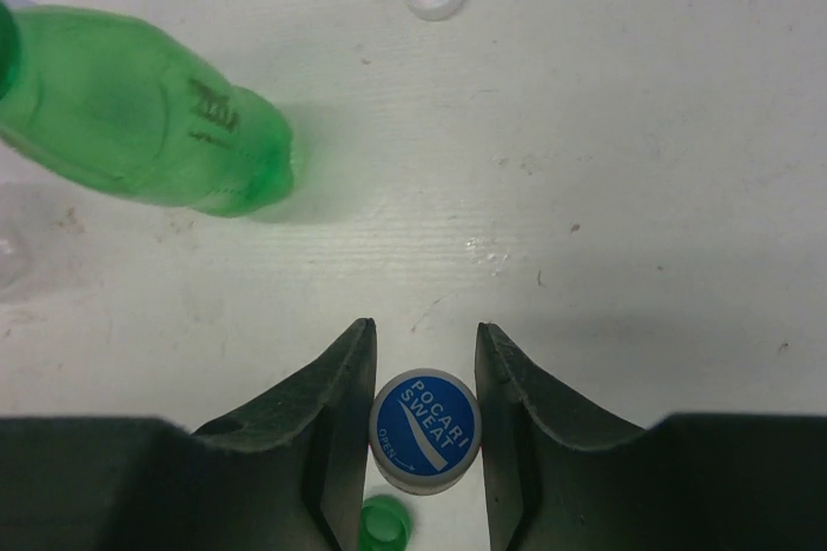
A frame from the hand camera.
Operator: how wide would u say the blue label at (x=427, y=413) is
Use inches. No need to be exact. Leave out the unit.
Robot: 1
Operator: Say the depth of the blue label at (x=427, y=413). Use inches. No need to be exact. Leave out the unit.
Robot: 5
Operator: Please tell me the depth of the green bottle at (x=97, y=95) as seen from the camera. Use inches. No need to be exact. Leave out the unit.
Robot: 6
